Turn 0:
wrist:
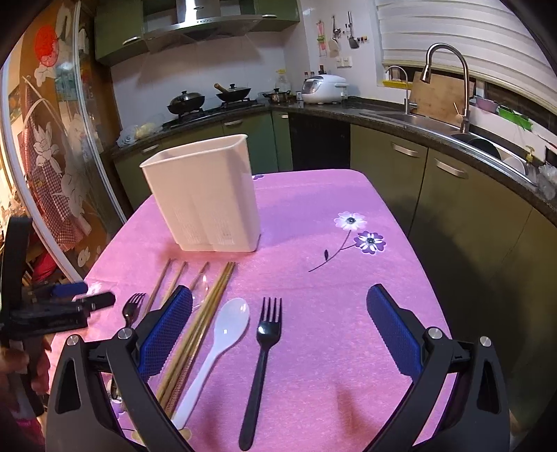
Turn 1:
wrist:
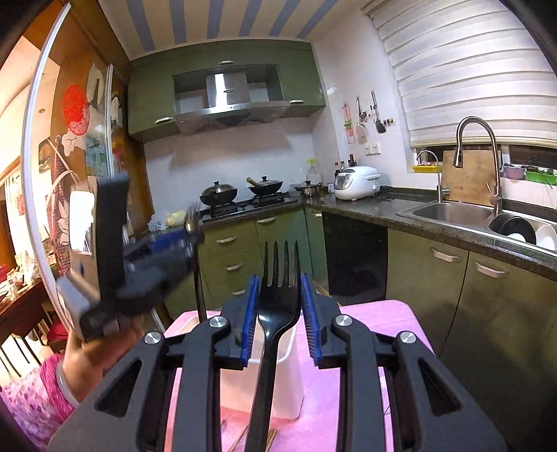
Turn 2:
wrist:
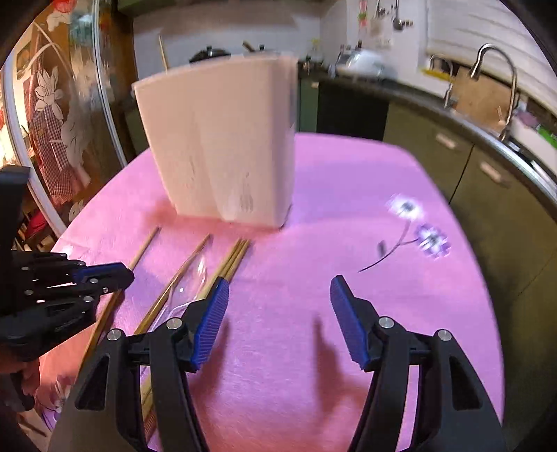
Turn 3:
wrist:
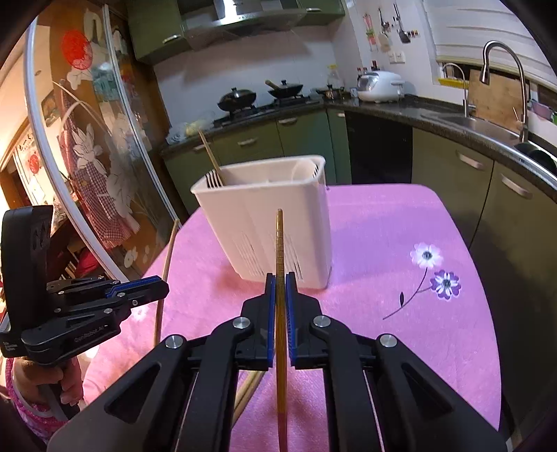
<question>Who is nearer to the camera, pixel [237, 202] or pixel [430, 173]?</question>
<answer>pixel [237, 202]</answer>
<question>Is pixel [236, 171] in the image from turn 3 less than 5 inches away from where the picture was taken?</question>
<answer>no</answer>
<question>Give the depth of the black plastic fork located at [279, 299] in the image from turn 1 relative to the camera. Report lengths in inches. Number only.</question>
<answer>4.6</answer>
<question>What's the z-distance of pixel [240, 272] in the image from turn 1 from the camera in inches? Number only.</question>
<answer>63.3</answer>
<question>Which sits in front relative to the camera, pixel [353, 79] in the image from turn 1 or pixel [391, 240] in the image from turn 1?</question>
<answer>pixel [391, 240] in the image from turn 1</answer>
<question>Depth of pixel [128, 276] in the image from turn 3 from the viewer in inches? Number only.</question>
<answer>29.0</answer>
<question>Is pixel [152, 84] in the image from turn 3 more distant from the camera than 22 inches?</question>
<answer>yes</answer>
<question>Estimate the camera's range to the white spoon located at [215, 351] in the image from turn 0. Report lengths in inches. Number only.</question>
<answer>7.5</answer>
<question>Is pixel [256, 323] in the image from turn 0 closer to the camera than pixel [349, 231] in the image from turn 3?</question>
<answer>yes</answer>
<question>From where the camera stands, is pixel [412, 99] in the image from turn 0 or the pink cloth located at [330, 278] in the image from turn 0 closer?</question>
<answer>pink cloth located at [330, 278] in the image from turn 0</answer>
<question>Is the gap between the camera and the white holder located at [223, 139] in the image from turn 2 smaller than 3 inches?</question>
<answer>no</answer>
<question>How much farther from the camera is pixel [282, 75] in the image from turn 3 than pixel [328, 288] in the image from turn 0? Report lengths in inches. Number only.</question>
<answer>54.4</answer>
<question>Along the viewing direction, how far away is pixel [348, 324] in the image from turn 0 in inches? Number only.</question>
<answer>8.0</answer>
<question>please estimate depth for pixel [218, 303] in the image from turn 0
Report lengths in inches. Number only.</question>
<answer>9.6</answer>
